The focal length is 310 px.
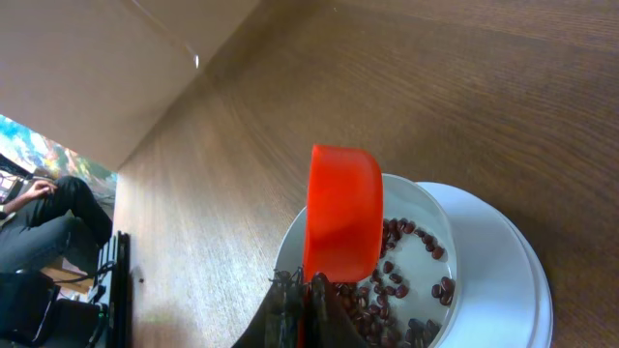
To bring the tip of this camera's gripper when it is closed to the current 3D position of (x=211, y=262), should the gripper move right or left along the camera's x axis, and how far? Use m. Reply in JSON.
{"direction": "left", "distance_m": 0.124}

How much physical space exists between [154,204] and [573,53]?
2.143 ft

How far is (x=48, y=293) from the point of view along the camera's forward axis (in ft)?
1.316

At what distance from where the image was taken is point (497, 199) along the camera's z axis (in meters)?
0.229

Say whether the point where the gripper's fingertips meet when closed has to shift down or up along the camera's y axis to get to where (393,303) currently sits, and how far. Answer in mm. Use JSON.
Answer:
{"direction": "down", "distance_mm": 47}

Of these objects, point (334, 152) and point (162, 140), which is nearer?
point (334, 152)

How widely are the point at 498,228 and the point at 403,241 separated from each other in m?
0.057

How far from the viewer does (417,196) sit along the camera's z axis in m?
0.186

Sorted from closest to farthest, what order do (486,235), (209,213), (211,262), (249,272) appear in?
(486,235)
(249,272)
(211,262)
(209,213)

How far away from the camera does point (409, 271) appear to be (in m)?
0.202

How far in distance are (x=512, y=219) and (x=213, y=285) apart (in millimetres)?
323

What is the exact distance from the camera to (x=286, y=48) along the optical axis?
0.588 m

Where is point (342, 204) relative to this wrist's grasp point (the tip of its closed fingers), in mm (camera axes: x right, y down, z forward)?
(13, -24, 14)

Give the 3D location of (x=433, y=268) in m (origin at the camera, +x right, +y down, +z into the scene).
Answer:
(0.078, 0.058, 0.193)

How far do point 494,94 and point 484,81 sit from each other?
0.020 meters

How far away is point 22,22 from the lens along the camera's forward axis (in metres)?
0.662

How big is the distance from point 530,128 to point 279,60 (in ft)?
1.461

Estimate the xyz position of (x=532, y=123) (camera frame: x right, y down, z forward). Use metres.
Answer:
(0.175, -0.039, 0.241)

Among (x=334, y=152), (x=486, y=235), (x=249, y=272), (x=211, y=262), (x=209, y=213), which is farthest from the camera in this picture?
(x=209, y=213)

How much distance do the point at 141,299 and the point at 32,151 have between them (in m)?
2.231

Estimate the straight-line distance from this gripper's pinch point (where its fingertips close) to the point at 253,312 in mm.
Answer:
257

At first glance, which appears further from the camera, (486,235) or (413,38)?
(413,38)

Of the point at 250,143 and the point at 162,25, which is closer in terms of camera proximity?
the point at 250,143

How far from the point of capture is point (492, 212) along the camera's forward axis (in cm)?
19.1

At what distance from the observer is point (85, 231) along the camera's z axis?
4.788 feet

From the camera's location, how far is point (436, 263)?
0.193 m

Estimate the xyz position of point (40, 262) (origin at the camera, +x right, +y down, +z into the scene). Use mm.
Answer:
(-1146, 383, 1336)
